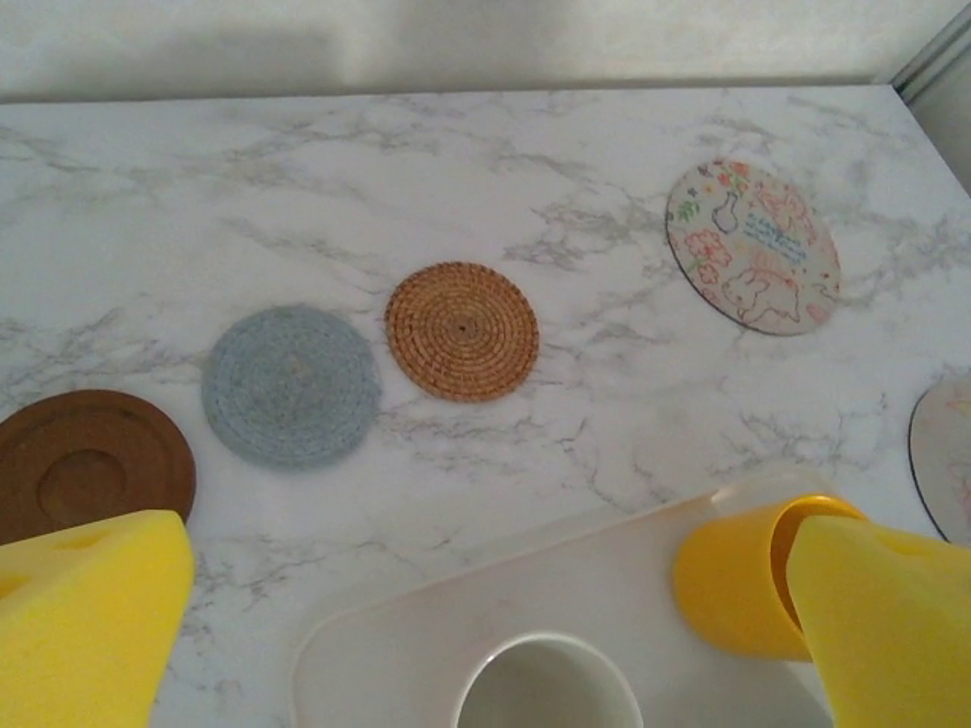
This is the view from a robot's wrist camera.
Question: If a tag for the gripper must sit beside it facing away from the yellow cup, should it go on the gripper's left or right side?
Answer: Left.

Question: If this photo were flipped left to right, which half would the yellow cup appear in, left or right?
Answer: Left.

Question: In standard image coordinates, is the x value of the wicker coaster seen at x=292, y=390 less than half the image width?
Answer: Yes.

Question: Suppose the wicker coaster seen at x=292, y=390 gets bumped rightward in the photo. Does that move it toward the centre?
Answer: Yes.

